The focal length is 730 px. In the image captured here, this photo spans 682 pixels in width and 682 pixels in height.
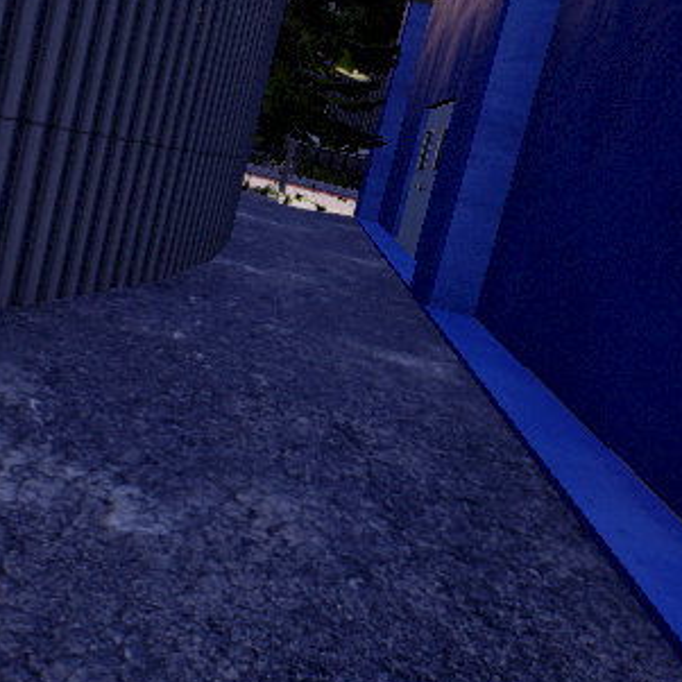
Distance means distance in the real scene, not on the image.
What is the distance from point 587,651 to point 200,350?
8.04ft

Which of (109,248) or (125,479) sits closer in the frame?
(125,479)

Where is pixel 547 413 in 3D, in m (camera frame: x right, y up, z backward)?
(1.20, -0.39, -4.32)

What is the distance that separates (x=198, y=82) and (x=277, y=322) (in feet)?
5.87

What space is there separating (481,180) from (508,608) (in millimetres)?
5002

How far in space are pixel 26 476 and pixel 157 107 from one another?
2.96m

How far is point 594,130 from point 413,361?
2.06 m

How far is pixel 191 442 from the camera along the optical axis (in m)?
2.83

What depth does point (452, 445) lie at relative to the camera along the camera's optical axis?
3.53m

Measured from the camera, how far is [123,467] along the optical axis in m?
2.51

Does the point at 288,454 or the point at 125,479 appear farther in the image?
the point at 288,454

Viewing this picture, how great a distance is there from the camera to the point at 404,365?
15.6ft

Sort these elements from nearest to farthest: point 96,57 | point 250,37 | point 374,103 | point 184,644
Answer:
point 184,644 < point 96,57 < point 250,37 < point 374,103

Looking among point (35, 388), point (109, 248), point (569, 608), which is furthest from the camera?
point (109, 248)

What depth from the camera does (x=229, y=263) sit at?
6759mm

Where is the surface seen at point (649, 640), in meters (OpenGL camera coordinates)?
(0.93, -0.88, -2.33)

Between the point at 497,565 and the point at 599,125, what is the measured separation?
3461 mm

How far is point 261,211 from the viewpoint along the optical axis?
12.6 metres

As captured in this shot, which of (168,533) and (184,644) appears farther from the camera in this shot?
(168,533)

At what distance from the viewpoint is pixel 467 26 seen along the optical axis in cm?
1056

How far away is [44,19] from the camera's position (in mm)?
3371

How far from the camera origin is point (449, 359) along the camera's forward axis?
5.25m

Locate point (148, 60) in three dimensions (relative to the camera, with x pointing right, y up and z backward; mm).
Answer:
(-1186, 1737, -4256)
